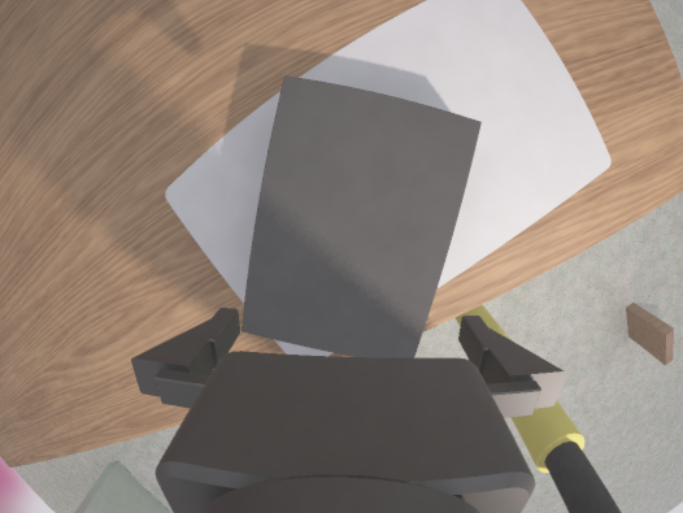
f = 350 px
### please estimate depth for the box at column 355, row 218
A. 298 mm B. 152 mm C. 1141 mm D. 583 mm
A

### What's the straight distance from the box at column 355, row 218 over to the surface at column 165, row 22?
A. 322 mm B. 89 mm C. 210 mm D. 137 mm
A

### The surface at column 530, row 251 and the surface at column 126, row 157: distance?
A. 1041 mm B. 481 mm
B

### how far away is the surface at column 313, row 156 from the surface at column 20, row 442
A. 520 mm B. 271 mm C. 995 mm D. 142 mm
C

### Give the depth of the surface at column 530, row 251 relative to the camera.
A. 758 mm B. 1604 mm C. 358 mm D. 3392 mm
C

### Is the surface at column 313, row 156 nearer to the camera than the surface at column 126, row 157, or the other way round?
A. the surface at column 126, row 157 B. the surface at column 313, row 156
B

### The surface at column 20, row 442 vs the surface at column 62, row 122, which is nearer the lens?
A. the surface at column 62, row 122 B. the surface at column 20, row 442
A

